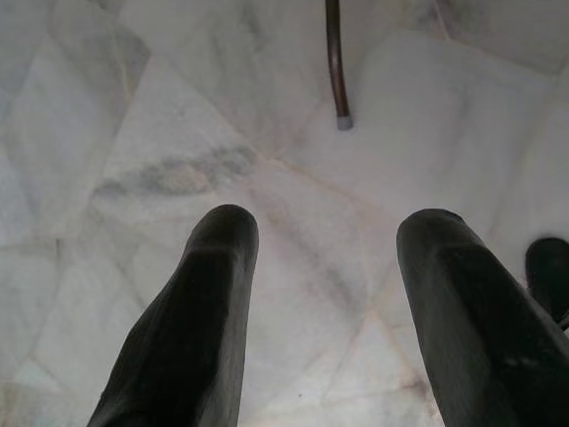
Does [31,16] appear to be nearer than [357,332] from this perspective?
No

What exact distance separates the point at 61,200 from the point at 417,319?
2.994 ft

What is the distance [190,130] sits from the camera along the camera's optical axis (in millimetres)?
751

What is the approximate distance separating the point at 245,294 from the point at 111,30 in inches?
36.33

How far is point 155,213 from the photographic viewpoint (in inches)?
30.24

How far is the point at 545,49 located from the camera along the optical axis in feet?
1.847

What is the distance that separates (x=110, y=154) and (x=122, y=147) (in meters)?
0.032

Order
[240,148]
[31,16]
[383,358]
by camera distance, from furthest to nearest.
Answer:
[31,16]
[240,148]
[383,358]

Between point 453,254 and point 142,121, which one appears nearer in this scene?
point 453,254

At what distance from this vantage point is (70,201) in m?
0.849

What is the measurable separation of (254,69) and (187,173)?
8.70 inches

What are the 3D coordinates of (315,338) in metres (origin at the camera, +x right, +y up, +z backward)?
(0.049, -0.200, -0.654)

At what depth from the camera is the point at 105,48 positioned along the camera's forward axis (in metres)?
0.846

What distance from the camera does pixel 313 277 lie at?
2.158 ft

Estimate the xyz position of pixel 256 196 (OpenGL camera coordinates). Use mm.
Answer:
(-47, 29, -695)

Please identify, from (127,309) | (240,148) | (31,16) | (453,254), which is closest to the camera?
(453,254)

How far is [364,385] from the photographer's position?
24.56 inches

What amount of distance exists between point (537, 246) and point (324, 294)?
0.314m

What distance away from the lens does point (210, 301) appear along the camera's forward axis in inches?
2.57

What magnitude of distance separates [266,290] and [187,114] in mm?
352

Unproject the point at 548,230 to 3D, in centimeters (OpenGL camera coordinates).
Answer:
(36.3, -2.4, -54.6)

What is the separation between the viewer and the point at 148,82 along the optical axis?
2.624 feet
